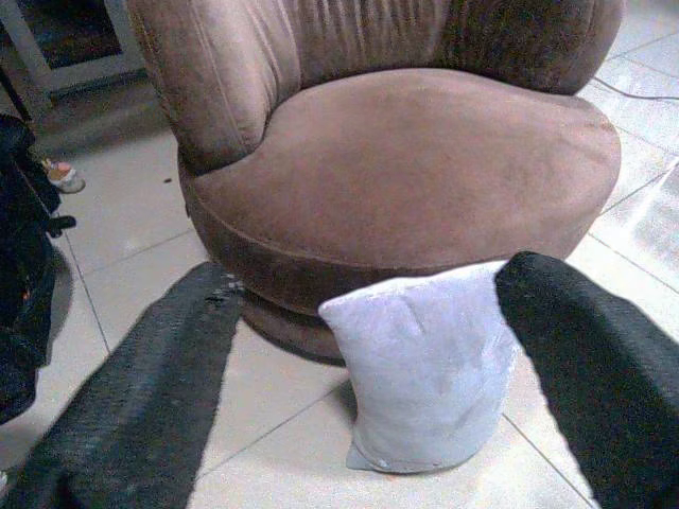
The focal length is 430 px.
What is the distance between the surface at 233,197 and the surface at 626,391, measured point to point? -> around 58.8 centimetres
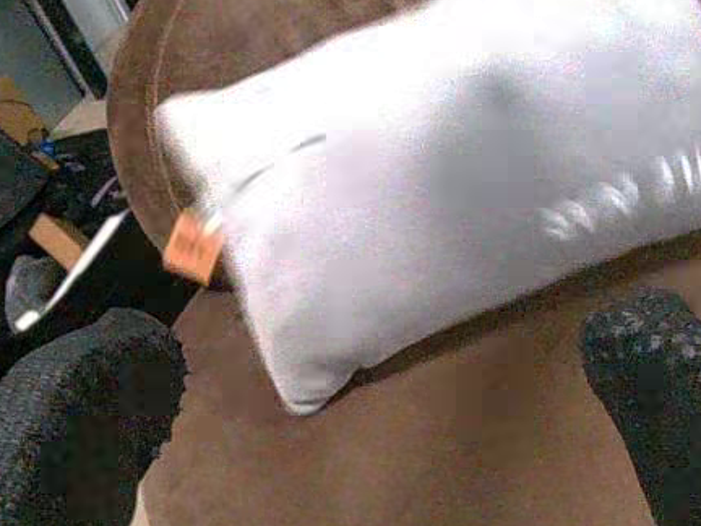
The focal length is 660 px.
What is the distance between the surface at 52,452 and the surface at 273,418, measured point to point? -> around 43.7 centimetres
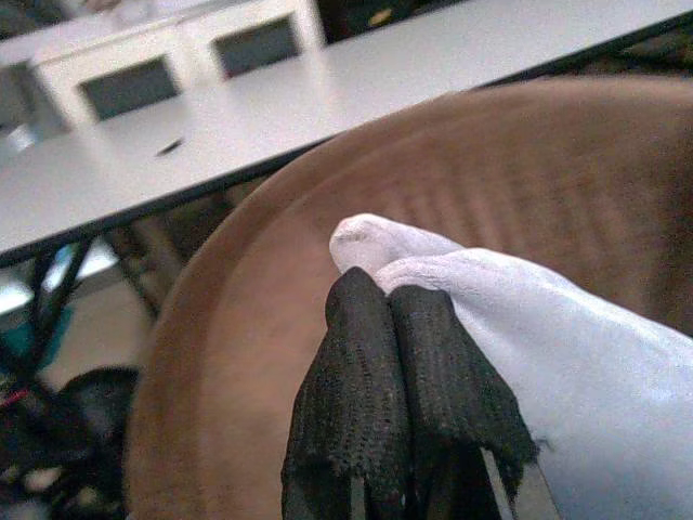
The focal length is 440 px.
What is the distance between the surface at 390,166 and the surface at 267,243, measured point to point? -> around 16.6 centimetres
